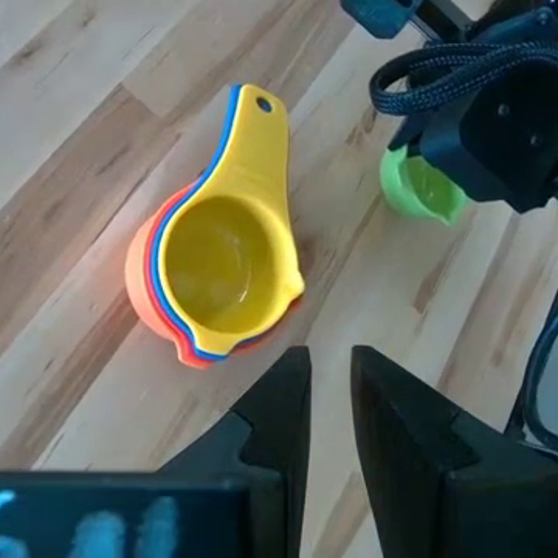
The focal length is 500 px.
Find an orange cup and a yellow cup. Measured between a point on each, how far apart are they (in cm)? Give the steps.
Orange cup: at (144, 287), depth ≈ 23.1 cm
Yellow cup: at (230, 265), depth ≈ 28.2 cm
Difference across the image ≈ 3.5 cm
Depth difference = 28.2 - 23.1 = 5.1 cm
Straight-line distance = sqrt(difference across the image^2 + depth difference^2) = sqrt(3.5^2 + 5.1^2) = 6.2 cm
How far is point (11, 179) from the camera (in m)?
0.25
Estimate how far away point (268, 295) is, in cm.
26.7
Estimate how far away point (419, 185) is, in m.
0.34
